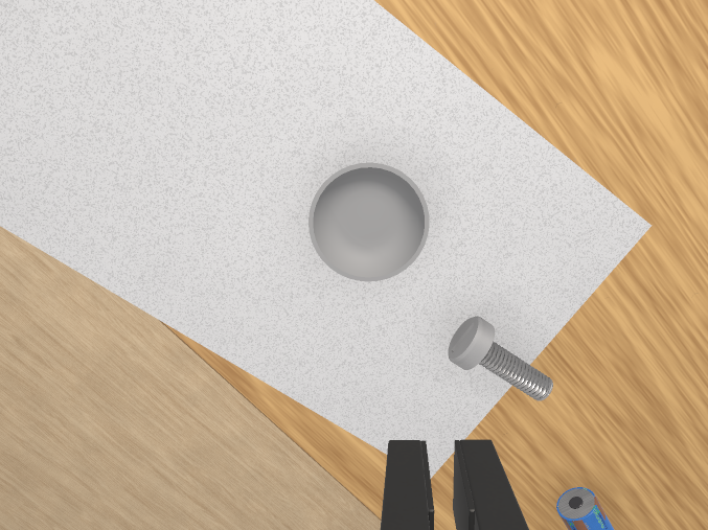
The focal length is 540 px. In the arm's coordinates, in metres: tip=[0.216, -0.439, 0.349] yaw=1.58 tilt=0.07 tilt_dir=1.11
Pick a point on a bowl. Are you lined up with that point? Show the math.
Bowl: at (368, 222)
Going straight down, the gripper lands at: (378, 219)
Error right in the picture ≈ -0.007 m
Error up in the picture ≈ -0.001 m
Picture right, in the arm's axes = (cos(yaw), sin(yaw)) = (cos(1.58), sin(1.58)) = (-0.009, 1.000)
Picture up, in the arm's axes = (-sin(yaw), cos(yaw)) = (-1.000, -0.009)
Move = error right · picture right + error up · picture up = -0.007 · (-0.009, 1.000) + (-0.001) · (-1.000, -0.009) = (0.001, -0.007) m
Target = tip + move = (0.216, -0.439) + (0.001, -0.007) = (0.217, -0.446) m
Distance to move = √(0.001² + (-0.007)²) = 0.007 m
Lined up (within 0.02 m)? 0.007 < 0.02, so yes
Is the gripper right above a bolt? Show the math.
Bolt: at (498, 360)
Going straight down, the gripper lands at: (378, 219)
Error right in the picture ≈ 0.082 m
Error up in the picture ≈ -0.098 m
Picture right, in the arm's axes = (cos(yaw), sin(yaw)) = (cos(1.58), sin(1.58)) = (-0.009, 1.000)
Picture up, in the arm's axes = (-sin(yaw), cos(yaw)) = (-1.000, -0.009)
Move = error right · picture right + error up · picture up = 0.082 · (-0.009, 1.000) + (-0.098) · (-1.000, -0.009) = (0.097, 0.083) m
Target = tip + move = (0.216, -0.439) + (0.097, 0.083) = (0.313, -0.356) m
Distance to move = √(0.097² + 0.083²) = 0.128 m
Lined up (within 0.02 m)? 0.128 ≥ 0.02, so no
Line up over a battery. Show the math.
Battery: at (590, 527)
Going straight down, the gripper lands at: (378, 219)
Error right in the picture ≈ 0.162 m
Error up in the picture ≈ -0.243 m
Picture right, in the arm's axes = (cos(yaw), sin(yaw)) = (cos(1.58), sin(1.58)) = (-0.009, 1.000)
Picture up, in the arm's axes = (-sin(yaw), cos(yaw)) = (-1.000, -0.009)
Move = error right · picture right + error up · picture up = 0.162 · (-0.009, 1.000) + (-0.243) · (-1.000, -0.009) = (0.242, 0.164) m
Target = tip + move = (0.216, -0.439) + (0.242, 0.164) = (0.458, -0.275) m
Distance to move = √(0.242² + 0.164²) = 0.292 m
Already lined up (within 0.02 m)? 0.292 ≥ 0.02, so no
